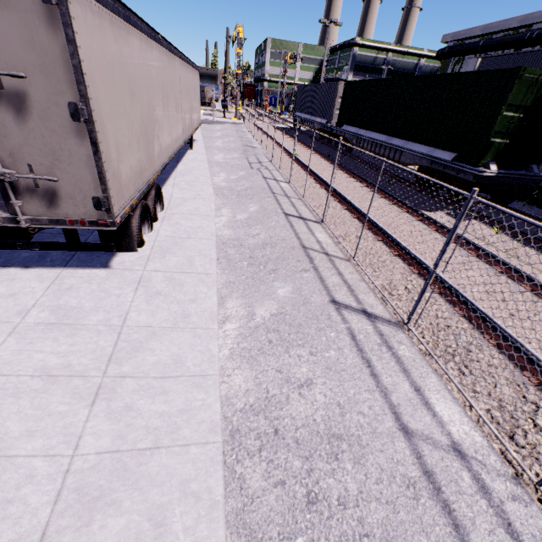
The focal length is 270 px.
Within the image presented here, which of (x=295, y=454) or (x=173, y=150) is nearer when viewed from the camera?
(x=295, y=454)

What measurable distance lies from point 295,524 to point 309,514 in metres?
0.13

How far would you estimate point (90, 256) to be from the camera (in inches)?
192

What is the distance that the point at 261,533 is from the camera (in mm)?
2236

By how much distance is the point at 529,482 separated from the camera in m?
2.57

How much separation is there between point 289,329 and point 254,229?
417cm

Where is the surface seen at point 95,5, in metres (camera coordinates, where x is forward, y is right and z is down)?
(3.33, -2.16, -3.26)

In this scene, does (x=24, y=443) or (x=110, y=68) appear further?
(x=110, y=68)

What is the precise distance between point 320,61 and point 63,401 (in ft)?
292

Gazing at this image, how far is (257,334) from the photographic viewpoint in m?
4.01

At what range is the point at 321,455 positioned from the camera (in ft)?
8.65

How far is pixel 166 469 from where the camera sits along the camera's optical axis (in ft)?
7.48

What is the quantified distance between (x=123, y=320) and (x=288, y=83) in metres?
83.5

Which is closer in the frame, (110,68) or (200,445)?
(200,445)

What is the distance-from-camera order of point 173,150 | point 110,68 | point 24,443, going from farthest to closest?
point 173,150
point 110,68
point 24,443

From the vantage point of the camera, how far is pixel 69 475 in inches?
85.9

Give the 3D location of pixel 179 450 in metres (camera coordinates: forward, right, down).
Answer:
(2.41, -0.81, 1.60)

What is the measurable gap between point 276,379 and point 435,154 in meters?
10.8

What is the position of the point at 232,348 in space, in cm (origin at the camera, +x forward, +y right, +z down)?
(390, -55, 111)

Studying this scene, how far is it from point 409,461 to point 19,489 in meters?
3.35

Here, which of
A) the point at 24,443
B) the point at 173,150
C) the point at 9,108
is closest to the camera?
the point at 24,443

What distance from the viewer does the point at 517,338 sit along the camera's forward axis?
2689 millimetres

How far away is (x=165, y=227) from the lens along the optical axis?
6.19 m
